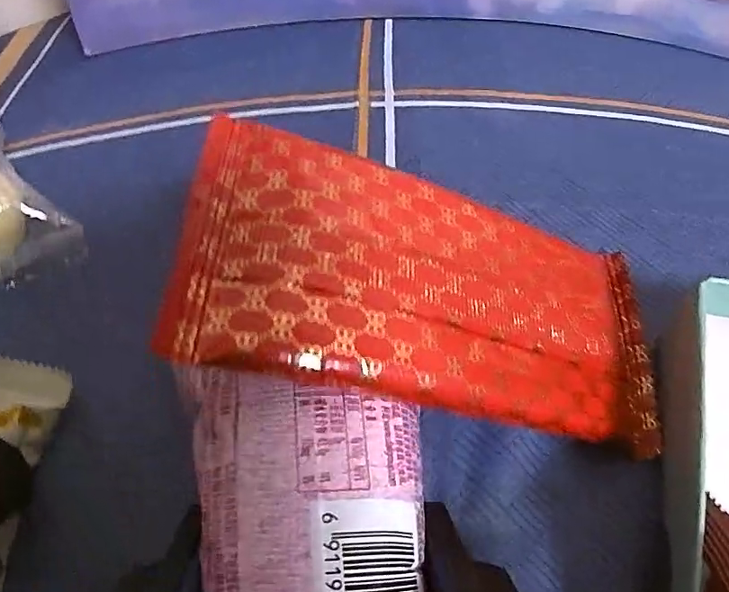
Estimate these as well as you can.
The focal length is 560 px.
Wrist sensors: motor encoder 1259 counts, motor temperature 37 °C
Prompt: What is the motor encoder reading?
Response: The motor encoder reads 1259 counts.

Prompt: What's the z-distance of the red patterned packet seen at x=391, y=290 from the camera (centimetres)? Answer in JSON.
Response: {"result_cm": 10.5}

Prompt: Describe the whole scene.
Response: A red and gold wrapped packet and a pink package with a barcode are in the middle of the view, over a blue surface with white and orange lines. Parts of other packets are visible at the left edge, and part of a pale green-edged box is at the right. Dark gripper parts show near the bottom.

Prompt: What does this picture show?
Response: It shows a shiny packet with a repeating gold pattern lying over a pink printed package, above a blue cloth with striped lines.

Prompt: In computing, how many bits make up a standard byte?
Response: Eight bits

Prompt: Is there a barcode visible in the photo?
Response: Yes, there is.

